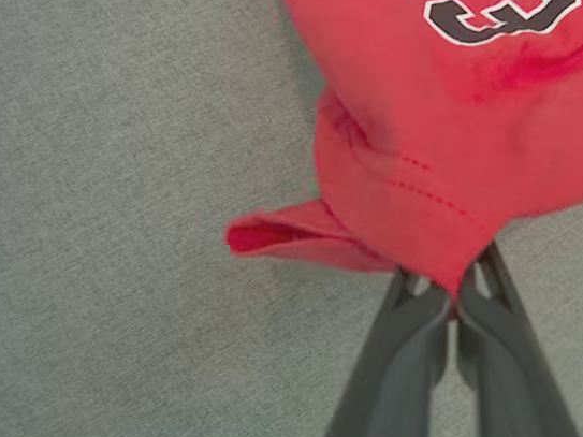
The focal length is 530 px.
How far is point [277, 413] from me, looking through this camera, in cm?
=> It's roughly 26.1 centimetres from the lens.
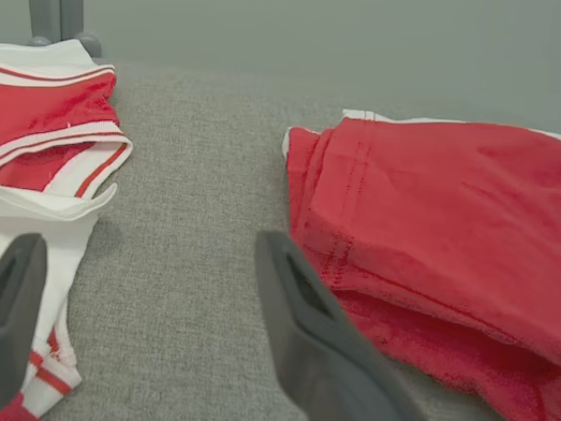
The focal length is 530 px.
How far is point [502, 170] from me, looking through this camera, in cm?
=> It's roughly 25.5 centimetres from the lens.
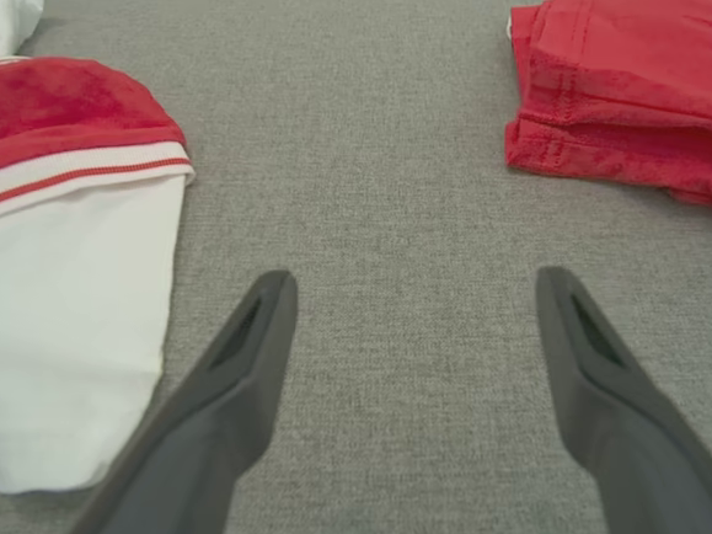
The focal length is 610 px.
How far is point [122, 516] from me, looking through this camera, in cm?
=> It's roughly 6.5 centimetres from the lens.
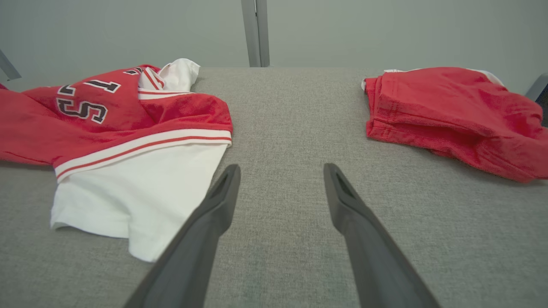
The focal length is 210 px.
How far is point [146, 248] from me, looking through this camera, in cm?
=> It's roughly 14.5 centimetres from the lens.
